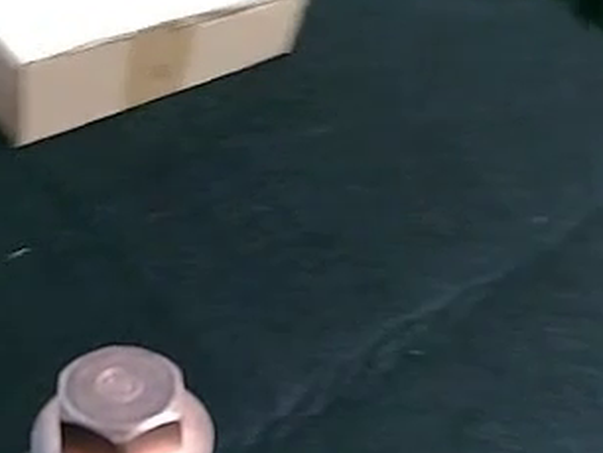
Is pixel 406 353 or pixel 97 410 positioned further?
pixel 406 353

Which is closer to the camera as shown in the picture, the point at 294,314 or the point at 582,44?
the point at 294,314

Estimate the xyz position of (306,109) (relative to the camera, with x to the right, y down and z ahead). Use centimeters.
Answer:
(0.2, -6.4, 50.6)

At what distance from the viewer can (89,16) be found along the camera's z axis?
0.429 meters

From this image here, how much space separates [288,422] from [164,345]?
6.1cm

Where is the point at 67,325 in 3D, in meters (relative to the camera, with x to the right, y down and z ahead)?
(-0.096, 0.041, 0.361)

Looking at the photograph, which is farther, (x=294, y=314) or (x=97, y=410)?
(x=294, y=314)

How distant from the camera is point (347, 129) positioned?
0.506m

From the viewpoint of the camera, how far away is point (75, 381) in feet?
0.354

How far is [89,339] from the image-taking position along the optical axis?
0.360m

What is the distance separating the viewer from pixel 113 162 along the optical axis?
43.4cm

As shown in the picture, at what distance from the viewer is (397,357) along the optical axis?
409 millimetres

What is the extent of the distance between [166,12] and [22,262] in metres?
0.151

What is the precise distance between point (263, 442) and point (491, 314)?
5.68 inches

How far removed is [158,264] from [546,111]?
0.283m

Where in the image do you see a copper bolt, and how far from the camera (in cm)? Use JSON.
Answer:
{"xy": [125, 424], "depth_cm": 10.2}

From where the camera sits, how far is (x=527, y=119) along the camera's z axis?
56.0cm

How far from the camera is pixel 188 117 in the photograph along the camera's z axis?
0.473 meters
